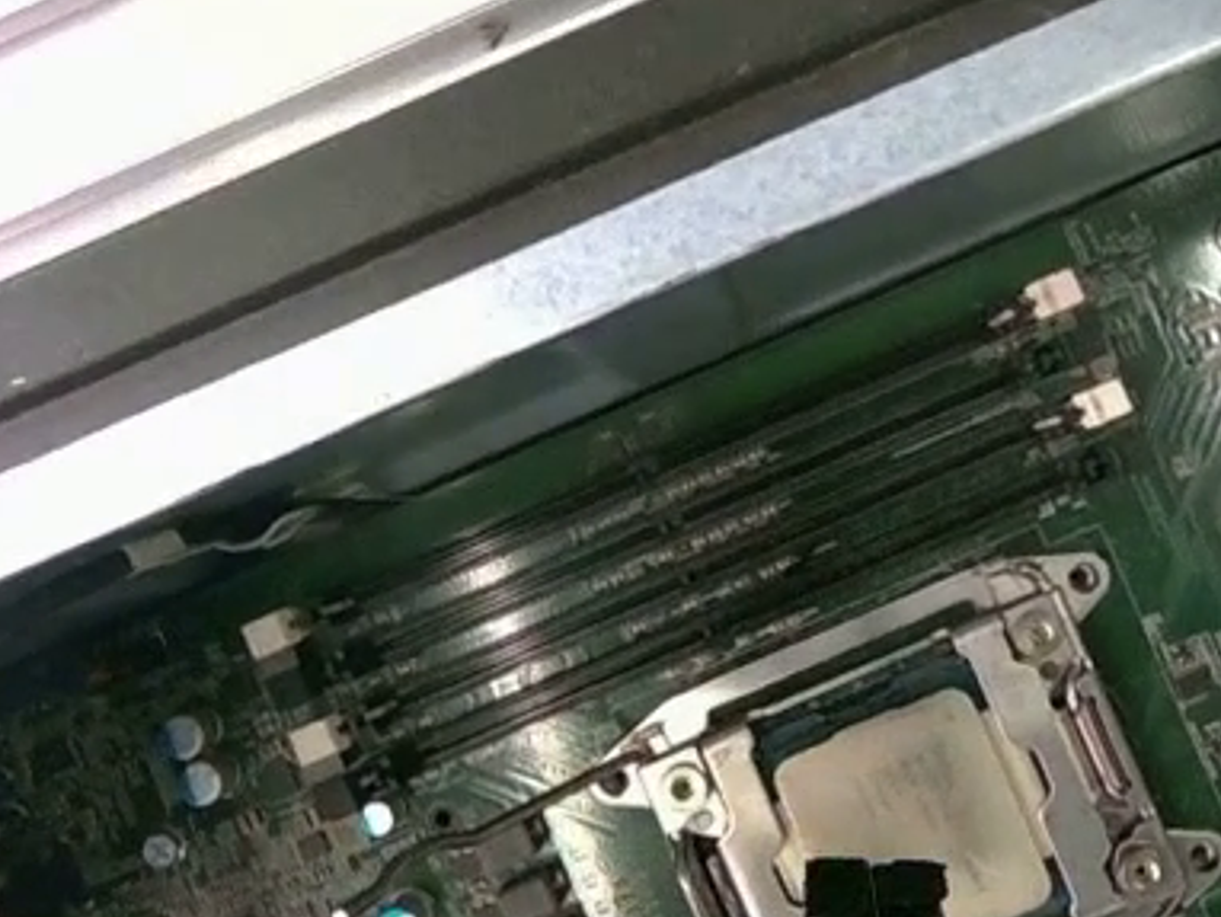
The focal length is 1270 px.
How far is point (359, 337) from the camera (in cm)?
8.6
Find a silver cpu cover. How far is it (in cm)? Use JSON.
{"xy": [944, 726], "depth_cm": 22.5}
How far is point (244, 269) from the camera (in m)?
0.09
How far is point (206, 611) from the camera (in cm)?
23.5
